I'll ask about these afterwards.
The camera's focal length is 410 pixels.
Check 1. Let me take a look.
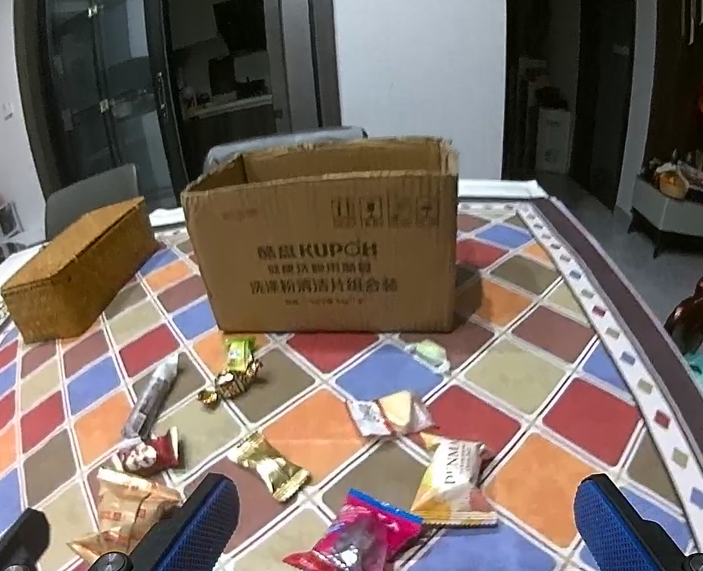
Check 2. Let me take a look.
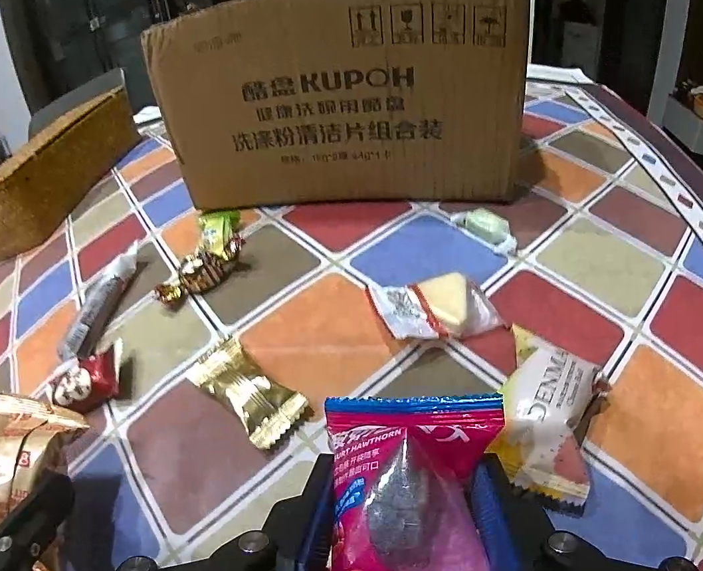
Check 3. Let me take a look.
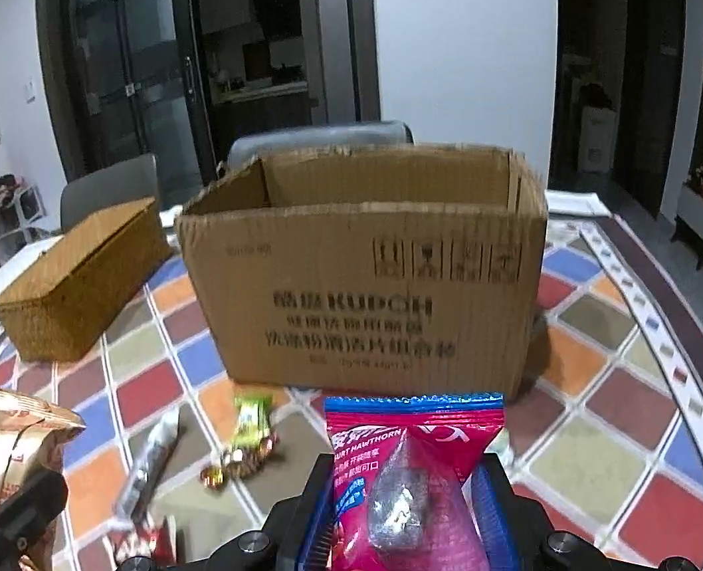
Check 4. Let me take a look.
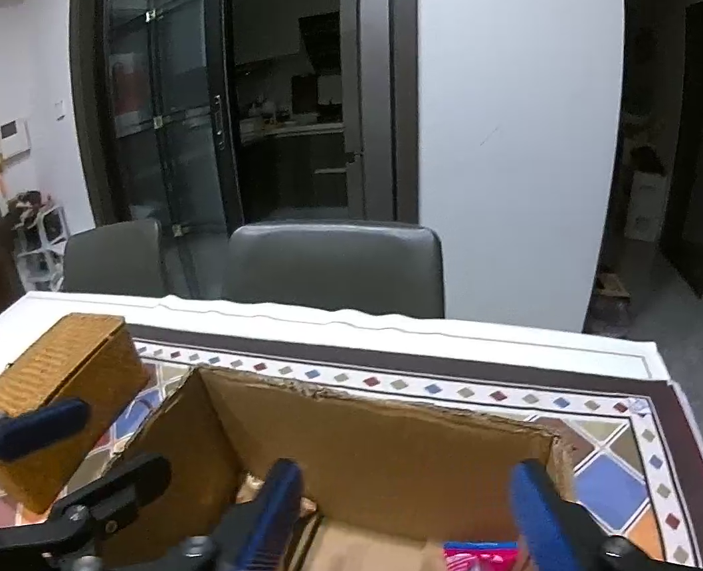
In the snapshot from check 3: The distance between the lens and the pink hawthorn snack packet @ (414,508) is 8 cm.
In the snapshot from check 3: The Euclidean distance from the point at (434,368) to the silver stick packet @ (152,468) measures 22 cm.
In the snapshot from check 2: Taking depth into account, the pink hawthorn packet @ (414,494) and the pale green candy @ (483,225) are 18 cm apart.
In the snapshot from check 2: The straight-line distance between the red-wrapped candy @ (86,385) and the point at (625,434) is 25 cm.
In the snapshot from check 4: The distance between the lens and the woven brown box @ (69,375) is 37 cm.
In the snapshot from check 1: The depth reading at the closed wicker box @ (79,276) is 45 cm.
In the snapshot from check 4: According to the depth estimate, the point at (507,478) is 20 cm from the camera.
